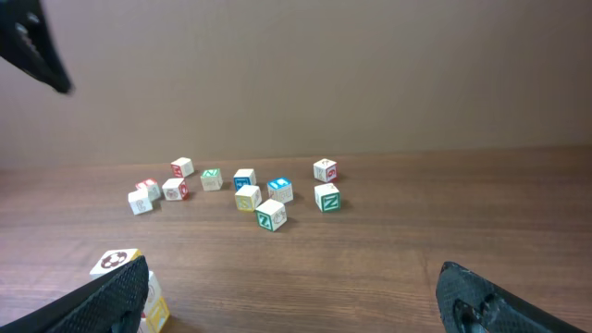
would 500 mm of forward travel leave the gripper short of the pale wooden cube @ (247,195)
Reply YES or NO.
NO.
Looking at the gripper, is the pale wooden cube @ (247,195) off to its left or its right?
left
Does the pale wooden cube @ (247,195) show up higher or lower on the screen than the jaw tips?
Higher.
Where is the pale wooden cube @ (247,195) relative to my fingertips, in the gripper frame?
73 mm to the left, 164 mm down and 331 mm forward.
